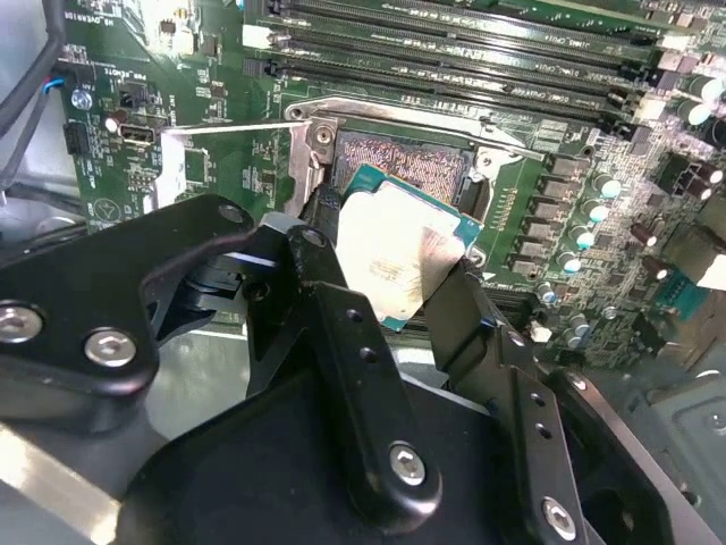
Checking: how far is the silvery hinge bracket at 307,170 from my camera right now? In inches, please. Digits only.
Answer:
7.5
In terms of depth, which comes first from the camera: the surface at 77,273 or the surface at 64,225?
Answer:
surface at 77,273
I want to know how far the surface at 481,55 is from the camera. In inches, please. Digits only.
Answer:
6.7
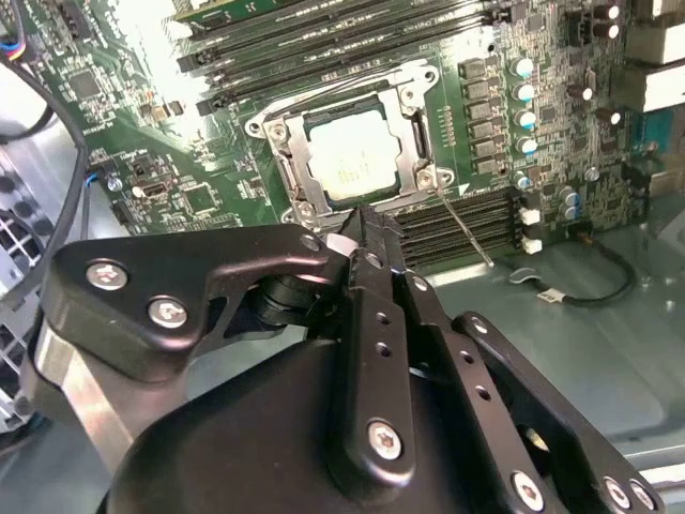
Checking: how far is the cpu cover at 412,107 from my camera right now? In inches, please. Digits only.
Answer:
8.6
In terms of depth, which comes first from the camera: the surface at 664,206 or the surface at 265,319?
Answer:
surface at 265,319
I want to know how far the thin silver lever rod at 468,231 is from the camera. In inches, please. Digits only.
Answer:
10.1
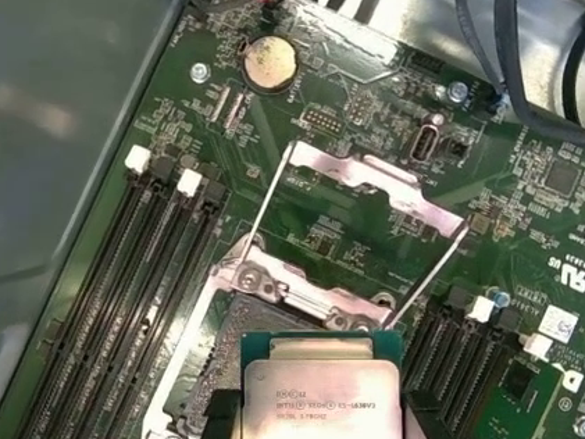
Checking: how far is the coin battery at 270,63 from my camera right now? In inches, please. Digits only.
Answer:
8.1
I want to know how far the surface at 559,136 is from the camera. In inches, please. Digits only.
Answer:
8.1
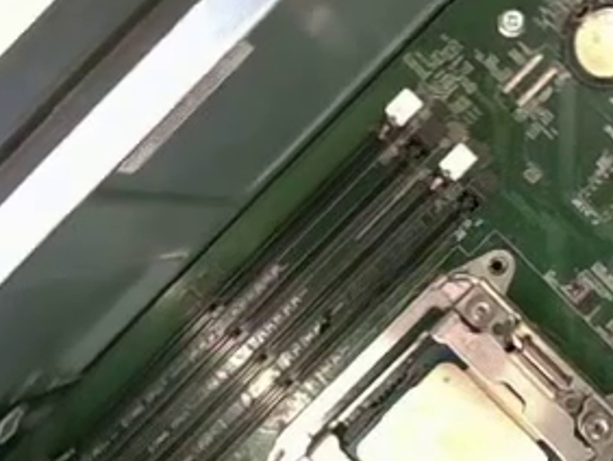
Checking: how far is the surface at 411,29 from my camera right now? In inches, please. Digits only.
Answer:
9.4
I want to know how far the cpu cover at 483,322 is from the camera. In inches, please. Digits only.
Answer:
9.4
